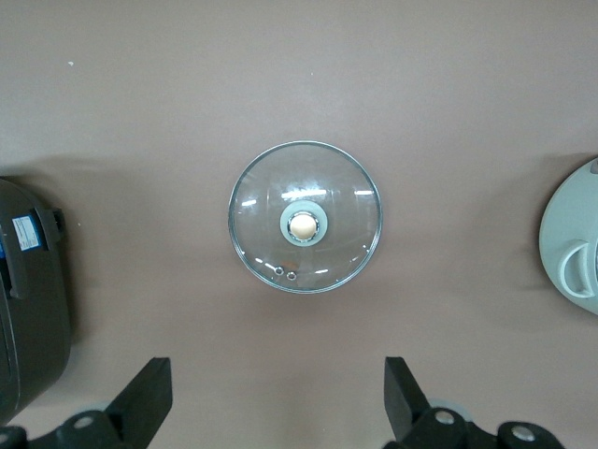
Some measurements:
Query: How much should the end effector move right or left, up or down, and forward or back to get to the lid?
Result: 0.6 in to the right, 2.2 in up and 15.0 in forward
